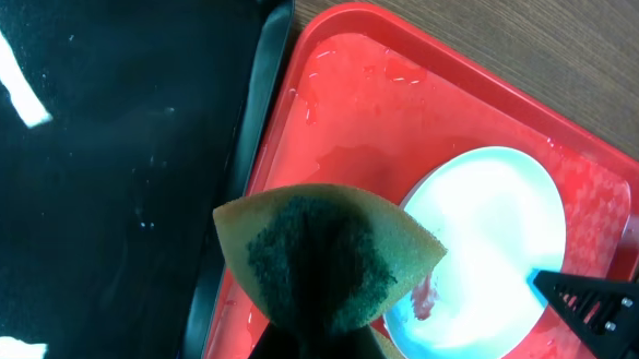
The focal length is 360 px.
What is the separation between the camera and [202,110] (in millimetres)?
204

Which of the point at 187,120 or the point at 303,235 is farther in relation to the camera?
the point at 187,120

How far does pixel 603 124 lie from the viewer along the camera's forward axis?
337 millimetres

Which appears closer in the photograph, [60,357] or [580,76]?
[60,357]

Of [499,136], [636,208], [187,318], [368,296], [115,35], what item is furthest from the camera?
[636,208]

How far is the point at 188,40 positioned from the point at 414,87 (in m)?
0.151

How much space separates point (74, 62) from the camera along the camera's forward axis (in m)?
0.179

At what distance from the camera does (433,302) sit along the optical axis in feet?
0.931

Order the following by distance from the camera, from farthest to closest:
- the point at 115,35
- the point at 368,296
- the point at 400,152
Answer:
the point at 400,152
the point at 115,35
the point at 368,296

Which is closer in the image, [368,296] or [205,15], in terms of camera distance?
[368,296]

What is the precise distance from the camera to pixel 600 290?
26.6cm

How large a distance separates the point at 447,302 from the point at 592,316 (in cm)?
10.4

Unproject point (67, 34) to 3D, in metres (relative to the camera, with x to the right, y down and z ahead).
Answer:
(-0.126, -0.073, 0.177)

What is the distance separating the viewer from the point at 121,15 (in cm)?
18.4

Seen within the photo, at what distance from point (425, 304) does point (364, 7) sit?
223mm

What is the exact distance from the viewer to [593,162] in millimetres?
333

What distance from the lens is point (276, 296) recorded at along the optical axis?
7.4cm

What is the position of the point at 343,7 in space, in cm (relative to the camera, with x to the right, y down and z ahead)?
(1.4, -10.1, 20.9)

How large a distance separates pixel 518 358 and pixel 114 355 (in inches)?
13.70

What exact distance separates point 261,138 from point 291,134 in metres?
0.025

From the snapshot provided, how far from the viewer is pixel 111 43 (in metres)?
0.184

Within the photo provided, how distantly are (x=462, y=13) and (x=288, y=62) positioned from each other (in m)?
0.146

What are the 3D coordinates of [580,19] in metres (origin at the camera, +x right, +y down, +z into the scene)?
(0.227, -0.139, 0.306)
